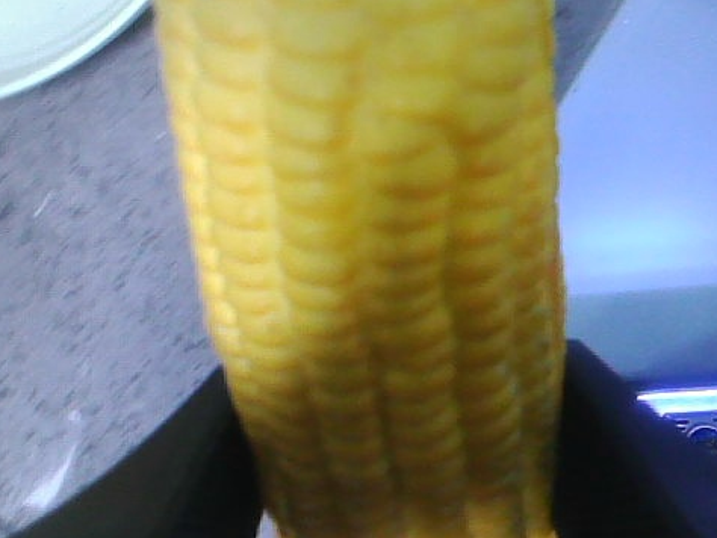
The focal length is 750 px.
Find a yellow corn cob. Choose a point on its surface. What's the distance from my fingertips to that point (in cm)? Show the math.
Where the fingertips would meet: at (404, 395), depth ≈ 12.0 cm
Yellow corn cob: at (354, 23), depth ≈ 7.0 cm
Ahead = object depth - fingertip depth = 7.0 - 12.0 = -5.0 cm
Right of the fingertips ≈ -0.5 cm
Down from the fingertips ≈ -4.7 cm
Straight-line distance = sqrt(ahead^2 + right^2 + down^2) = sqrt((-5.0)^2 + (-0.5)^2 + (-4.7)^2) = 6.9 cm
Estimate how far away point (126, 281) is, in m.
0.249
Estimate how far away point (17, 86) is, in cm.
24.4
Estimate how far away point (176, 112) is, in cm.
8.3
